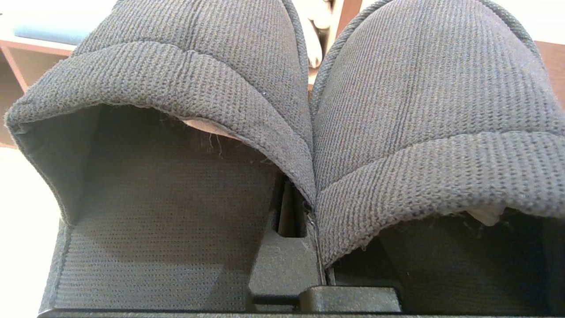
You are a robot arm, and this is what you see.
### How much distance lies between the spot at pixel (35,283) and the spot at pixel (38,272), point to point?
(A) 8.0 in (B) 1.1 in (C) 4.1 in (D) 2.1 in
(B)

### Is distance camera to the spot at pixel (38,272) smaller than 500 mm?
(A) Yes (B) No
(B)

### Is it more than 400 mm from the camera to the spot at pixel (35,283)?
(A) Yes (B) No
(A)

